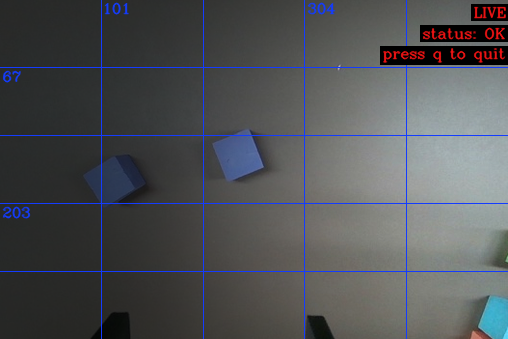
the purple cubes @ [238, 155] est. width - 2.4 inches
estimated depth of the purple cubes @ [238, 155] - 21.9 inches
